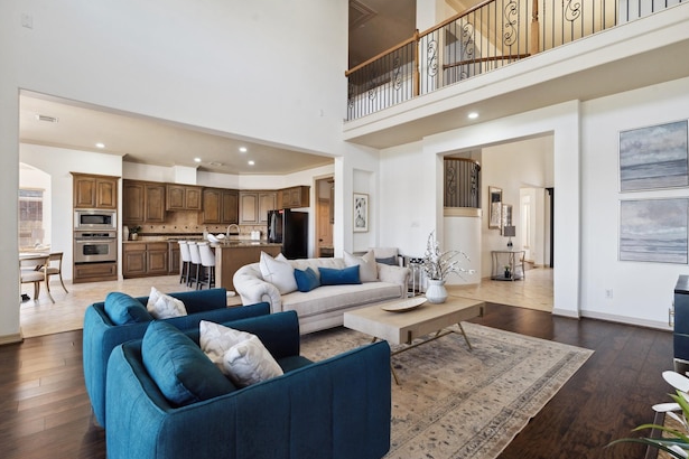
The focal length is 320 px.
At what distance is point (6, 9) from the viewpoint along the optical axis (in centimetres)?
325

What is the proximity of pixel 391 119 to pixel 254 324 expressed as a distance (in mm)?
4403

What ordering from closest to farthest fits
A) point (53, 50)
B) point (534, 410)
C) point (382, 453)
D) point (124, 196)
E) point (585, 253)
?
point (382, 453), point (534, 410), point (53, 50), point (585, 253), point (124, 196)

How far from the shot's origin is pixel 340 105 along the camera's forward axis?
20.6 feet

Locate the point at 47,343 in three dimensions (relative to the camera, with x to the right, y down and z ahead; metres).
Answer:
(-3.07, 1.17, 3.35)

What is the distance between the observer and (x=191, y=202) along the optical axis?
9.00 meters

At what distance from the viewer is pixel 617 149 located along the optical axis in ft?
13.7

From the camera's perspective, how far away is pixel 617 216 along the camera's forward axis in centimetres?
418

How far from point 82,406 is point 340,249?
179 inches

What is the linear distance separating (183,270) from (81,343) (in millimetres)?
3938

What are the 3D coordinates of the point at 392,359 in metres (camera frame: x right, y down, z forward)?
(0.43, 1.18, 2.93)

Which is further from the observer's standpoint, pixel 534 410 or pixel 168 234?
pixel 168 234

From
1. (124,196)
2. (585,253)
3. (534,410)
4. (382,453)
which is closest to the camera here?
(382,453)

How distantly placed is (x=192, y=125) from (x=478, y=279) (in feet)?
20.1

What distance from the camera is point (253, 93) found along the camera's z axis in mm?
5036

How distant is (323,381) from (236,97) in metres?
4.67

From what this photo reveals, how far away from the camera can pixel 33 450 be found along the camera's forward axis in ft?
5.77

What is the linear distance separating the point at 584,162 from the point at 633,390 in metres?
3.17

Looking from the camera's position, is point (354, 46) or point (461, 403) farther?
point (354, 46)

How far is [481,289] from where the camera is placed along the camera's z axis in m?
6.40

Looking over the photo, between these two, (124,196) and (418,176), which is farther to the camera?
(124,196)

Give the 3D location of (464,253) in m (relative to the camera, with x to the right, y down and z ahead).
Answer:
(2.46, 0.49, 6.66)

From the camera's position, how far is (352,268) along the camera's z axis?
4251mm
